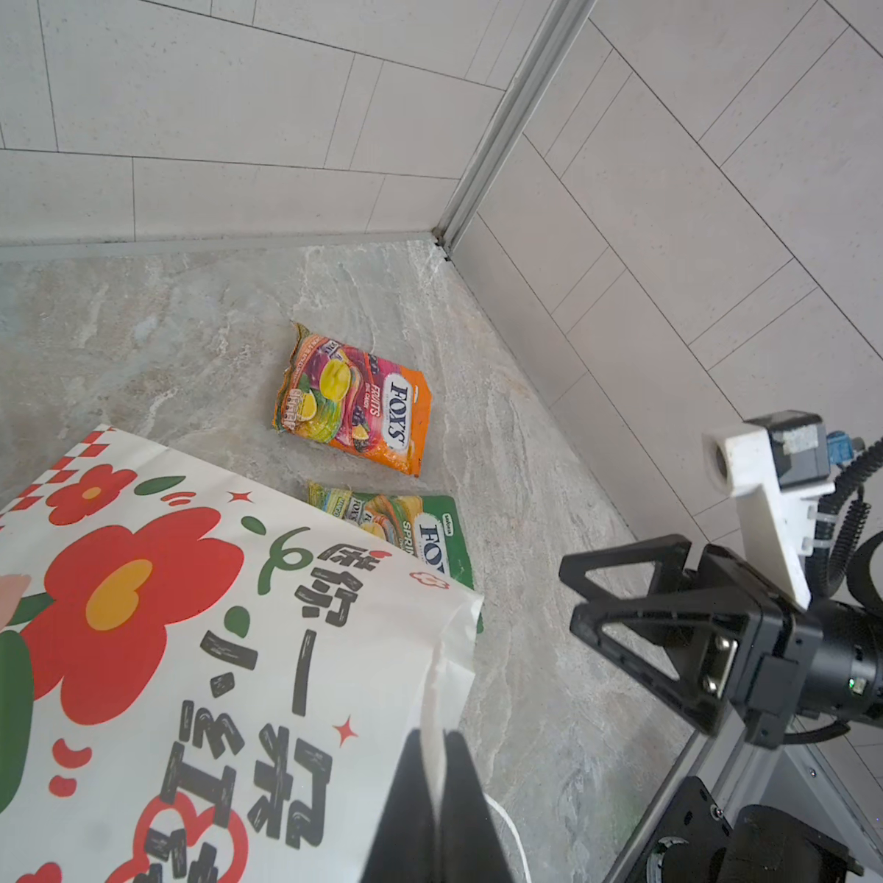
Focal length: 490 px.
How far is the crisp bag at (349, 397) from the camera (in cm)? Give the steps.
Physical size ≈ 16.7 cm
Edge pixels: (285, 375), (427, 424)
Apparent size = √((427 − 285)² + (424 − 375)²) = 150 px
Depth = focal length × physical size ÷ apparent size = 490 × 16.7 ÷ 150 = 54.6 cm
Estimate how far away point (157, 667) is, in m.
0.198
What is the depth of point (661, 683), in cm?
26.1
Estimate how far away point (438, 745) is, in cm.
8.7
